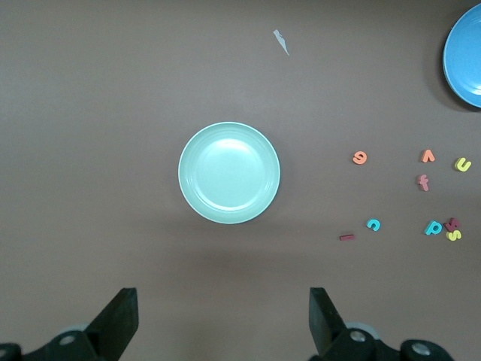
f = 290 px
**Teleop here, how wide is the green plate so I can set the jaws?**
7.7 inches

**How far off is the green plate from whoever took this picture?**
22.8 inches

